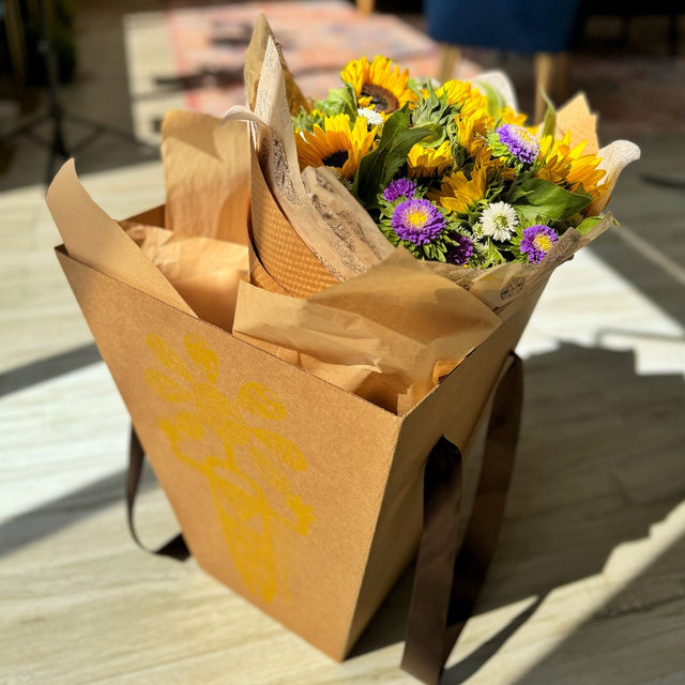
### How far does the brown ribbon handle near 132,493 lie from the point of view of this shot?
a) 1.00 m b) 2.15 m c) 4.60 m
a) 1.00 m

